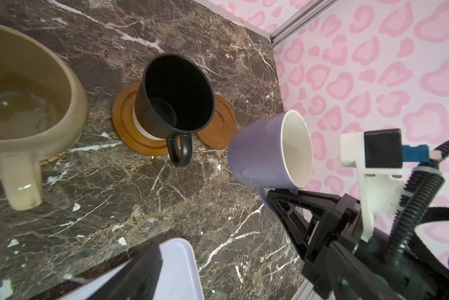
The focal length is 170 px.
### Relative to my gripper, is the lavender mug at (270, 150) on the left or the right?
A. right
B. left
A

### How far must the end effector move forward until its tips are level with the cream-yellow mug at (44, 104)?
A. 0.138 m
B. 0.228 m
A

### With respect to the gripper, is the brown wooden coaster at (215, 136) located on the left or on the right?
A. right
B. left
B

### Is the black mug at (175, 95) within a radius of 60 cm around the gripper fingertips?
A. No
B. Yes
B

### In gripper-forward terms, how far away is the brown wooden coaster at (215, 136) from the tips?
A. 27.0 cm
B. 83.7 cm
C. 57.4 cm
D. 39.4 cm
A

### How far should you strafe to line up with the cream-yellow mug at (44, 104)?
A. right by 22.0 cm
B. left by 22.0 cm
B

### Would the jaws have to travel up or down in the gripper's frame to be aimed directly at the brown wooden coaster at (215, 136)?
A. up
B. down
B

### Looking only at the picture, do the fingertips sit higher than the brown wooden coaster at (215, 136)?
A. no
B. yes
A

